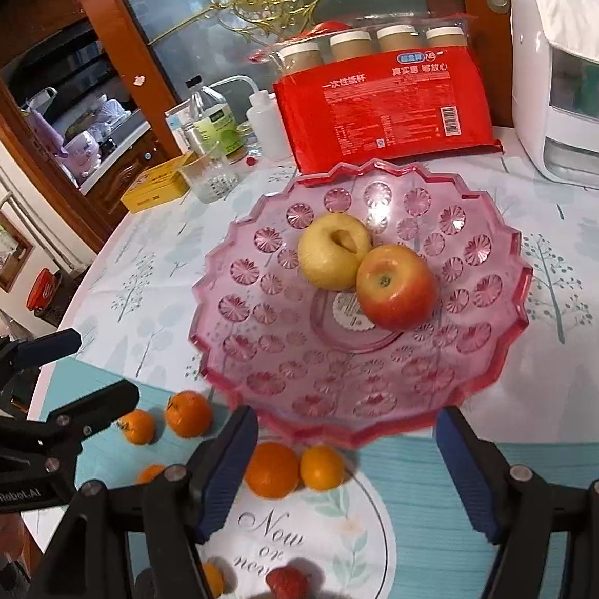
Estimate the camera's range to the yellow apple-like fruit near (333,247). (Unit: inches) 10.2 in
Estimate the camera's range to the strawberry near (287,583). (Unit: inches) 6.5 in
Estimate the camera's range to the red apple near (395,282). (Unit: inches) 9.2 in
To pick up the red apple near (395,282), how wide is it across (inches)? 2.6 in
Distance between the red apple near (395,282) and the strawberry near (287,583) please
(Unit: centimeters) 24.1 cm
